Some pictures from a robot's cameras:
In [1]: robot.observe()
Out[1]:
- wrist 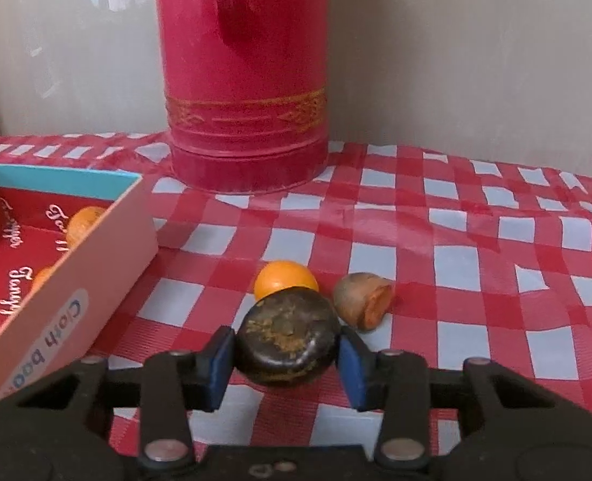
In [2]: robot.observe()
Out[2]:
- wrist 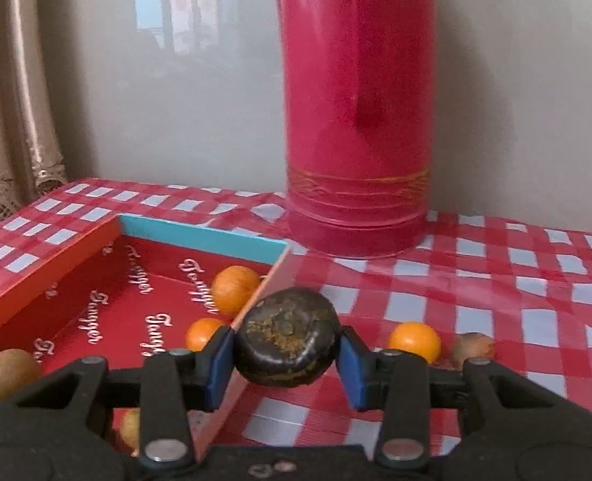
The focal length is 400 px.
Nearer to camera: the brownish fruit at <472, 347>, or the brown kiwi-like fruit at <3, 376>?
the brown kiwi-like fruit
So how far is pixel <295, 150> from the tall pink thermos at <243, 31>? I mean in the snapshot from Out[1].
10.8 cm
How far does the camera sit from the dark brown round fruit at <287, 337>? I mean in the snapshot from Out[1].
12.4 cm
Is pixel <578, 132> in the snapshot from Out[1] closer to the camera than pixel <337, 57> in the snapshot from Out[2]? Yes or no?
no
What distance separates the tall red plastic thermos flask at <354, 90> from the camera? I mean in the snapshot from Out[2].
27.6 cm
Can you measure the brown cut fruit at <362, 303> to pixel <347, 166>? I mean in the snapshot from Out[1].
19.9 cm
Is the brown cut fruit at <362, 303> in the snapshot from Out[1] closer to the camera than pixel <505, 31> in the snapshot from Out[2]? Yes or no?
yes
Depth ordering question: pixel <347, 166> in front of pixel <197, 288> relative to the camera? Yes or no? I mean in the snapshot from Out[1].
no
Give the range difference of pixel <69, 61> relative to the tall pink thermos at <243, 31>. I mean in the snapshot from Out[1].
20.1 cm
